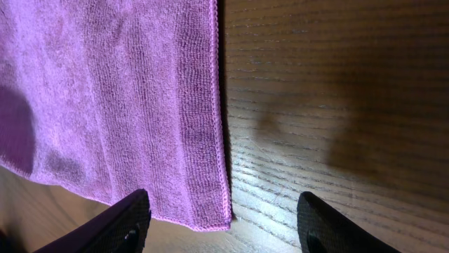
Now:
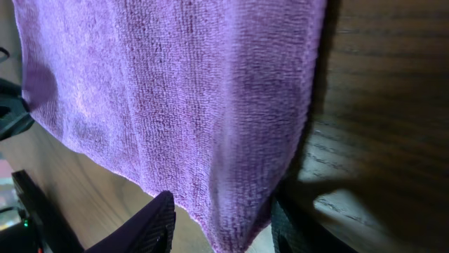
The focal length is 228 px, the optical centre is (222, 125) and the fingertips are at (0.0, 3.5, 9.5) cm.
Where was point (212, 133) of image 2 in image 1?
[166, 161]
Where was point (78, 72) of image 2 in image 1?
[56, 118]
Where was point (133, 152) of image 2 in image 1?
[106, 180]
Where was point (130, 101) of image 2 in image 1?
[103, 142]
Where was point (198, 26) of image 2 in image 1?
[149, 95]
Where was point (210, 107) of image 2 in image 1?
[162, 145]
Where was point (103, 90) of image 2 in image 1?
[79, 132]
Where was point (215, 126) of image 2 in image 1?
[167, 156]
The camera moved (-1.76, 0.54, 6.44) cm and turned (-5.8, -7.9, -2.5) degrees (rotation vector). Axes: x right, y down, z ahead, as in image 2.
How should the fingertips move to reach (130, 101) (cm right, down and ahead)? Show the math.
Match in image 1: (103, 142)
Lens distortion: small
Without the rotation = (103, 142) rotated by (5.8, 7.9, 2.5) degrees = (141, 114)
Shift in y = 114 - 101 = 13 px
Pixels from centre = 114 - 125 = -11 px
Depth = (focal length · move down - pixels from centre · move ahead) / shift = (228 · 0.54 - (-11) · 6.44) / 13 = (123.12 - (-70.84)) / 13 = 193.96 / 13 = 14.9 cm
Right of the camera = (x - centre x) · depth / focal length = (130 - 222) · 14.9 / 228 = -6.0 cm
Down from the camera = (y - centre y) · depth / focal length = (101 - 125) · 14.9 / 228 = -1.6 cm
From the fingertips = (right, down, depth) - fingertips = (-6.0, -1.6, 14.9) - (0.0, 3.5, 9.5) = (-6.0, -5.1, 5.4) cm
Between the fingers? no
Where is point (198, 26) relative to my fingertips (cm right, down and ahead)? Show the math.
Match in image 1: (149, 95)
Lens distortion: small
Without the rotation = (149, 95) rotated by (5.8, 7.9, 2.5) degrees = (183, 70)
Shift in y = 70 - 26 = 44 px
Pixels from centre = 70 - 125 = -55 px
Depth = (focal length · move down - pixels from centre · move ahead) / shift = (228 · 0.54 - (-55) · 6.44) / 44 = (123.12 - (-354.2)) / 44 = 477.32 / 44 = 10.8 cm
Right of the camera = (x - centre x) · depth / focal length = (198 - 222) · 10.8 / 228 = -1.1 cm
Down from the camera = (y - centre y) · depth / focal length = (26 - 125) · 10.8 / 228 = -4.7 cm
From the fingertips = (right, down, depth) - fingertips = (-1.1, -4.7, 10.8) - (0.0, 3.5, 9.5) = (-1.1, -8.2, 1.3) cm
Between the fingers? no
